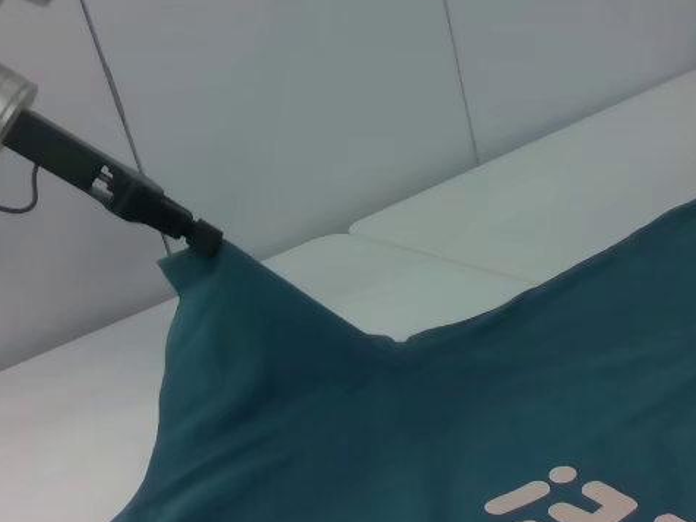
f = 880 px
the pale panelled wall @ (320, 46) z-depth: 944 mm.
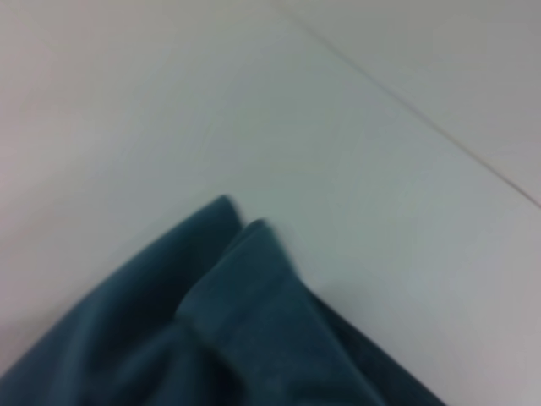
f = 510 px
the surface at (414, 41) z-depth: 438 mm.
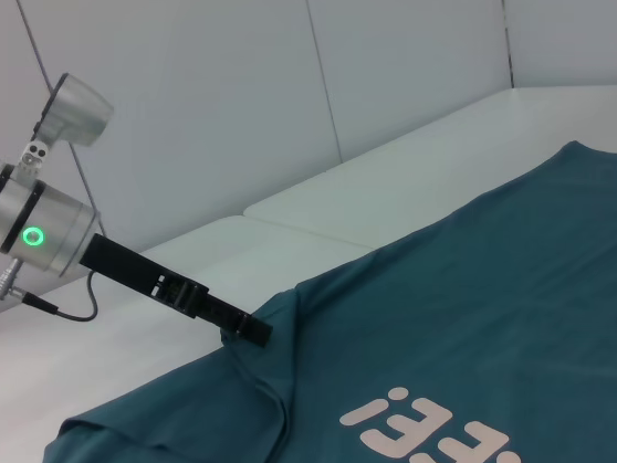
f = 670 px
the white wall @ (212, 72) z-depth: 927 mm.
